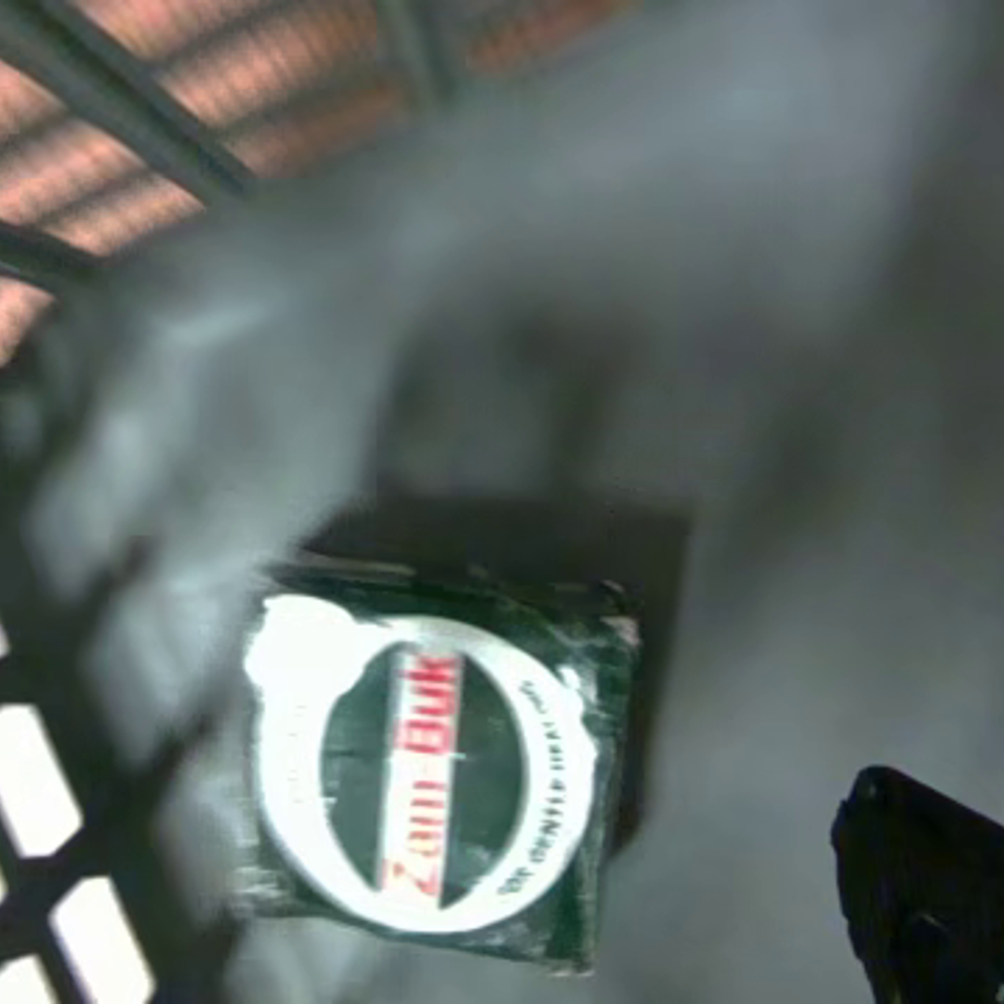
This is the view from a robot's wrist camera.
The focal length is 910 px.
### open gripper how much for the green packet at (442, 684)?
Looks like 6.1 centimeters.

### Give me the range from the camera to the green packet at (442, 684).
About 14.8 centimeters.

